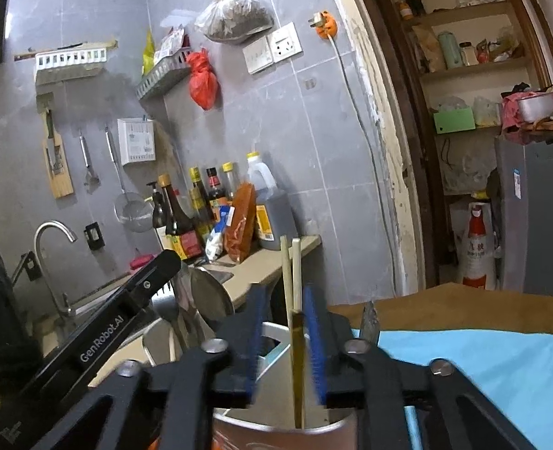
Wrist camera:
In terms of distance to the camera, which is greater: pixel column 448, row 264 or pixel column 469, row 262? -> Pixel column 448, row 264
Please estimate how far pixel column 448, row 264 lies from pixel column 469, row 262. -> 387 millimetres
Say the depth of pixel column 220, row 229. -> 769 millimetres
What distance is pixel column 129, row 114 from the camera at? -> 854 millimetres
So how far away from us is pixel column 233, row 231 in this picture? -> 718 millimetres
